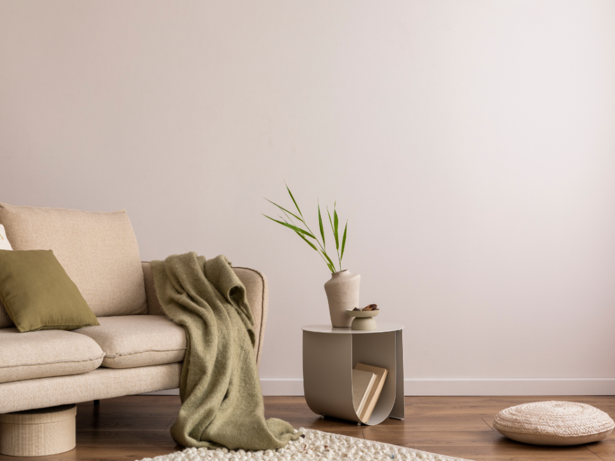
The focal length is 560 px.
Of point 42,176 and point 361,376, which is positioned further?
point 42,176

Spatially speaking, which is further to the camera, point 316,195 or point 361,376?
point 316,195

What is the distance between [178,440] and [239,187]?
1.39m

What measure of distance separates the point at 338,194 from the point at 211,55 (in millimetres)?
987

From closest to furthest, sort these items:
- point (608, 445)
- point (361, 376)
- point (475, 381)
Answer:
point (608, 445), point (361, 376), point (475, 381)

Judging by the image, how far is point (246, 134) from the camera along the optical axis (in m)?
2.97

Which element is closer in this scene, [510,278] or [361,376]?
[361,376]

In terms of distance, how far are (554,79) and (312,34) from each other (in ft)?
4.24

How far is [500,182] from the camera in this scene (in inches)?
117

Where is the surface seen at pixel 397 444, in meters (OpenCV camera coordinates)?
(0.33, 0.78, 2.05)

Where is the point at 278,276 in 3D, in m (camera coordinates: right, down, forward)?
(-0.15, 0.24, 2.95)

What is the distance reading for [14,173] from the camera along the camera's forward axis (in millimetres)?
2925

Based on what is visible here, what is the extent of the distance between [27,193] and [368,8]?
202 cm

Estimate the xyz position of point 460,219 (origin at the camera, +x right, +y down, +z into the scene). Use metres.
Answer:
(0.80, -0.06, 2.96)

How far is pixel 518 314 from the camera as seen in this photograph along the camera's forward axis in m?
2.93

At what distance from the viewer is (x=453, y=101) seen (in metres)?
2.97

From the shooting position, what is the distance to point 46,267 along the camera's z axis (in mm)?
2082

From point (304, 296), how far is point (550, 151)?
4.91 feet

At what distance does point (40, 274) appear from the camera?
203 cm

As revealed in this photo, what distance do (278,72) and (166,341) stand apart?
1.60 meters

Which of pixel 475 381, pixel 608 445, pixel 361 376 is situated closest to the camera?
pixel 608 445

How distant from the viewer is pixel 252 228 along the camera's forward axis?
9.71 feet

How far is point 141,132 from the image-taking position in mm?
2949
